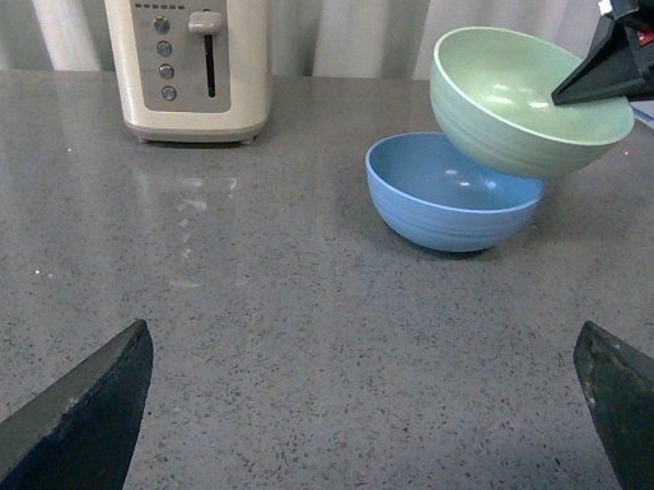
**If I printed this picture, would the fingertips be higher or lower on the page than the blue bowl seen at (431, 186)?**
lower

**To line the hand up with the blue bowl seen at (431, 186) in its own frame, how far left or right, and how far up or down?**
right 9.7 cm and down 11.8 cm

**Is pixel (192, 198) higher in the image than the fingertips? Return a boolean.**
true

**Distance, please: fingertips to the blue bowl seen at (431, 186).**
~36.1 cm

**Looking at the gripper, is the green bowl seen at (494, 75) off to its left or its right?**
right

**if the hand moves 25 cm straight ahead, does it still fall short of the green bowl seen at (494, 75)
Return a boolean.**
true

